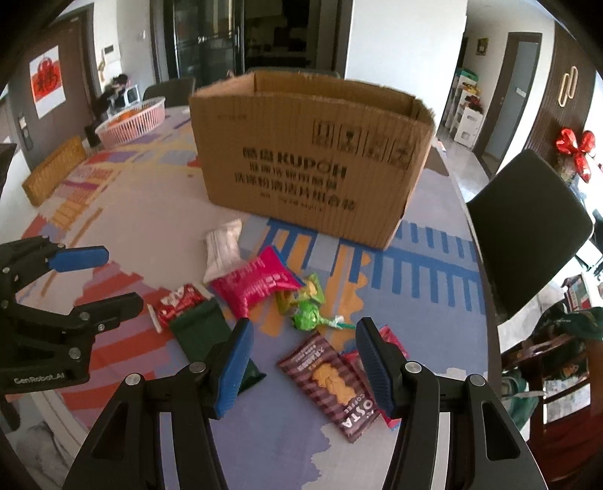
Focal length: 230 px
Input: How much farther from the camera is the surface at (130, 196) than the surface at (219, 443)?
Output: 17.4 cm
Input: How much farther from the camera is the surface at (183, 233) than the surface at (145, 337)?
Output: 7.9 cm
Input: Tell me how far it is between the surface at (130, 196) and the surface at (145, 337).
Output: 26.7 cm
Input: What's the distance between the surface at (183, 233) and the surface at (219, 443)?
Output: 23.1 cm
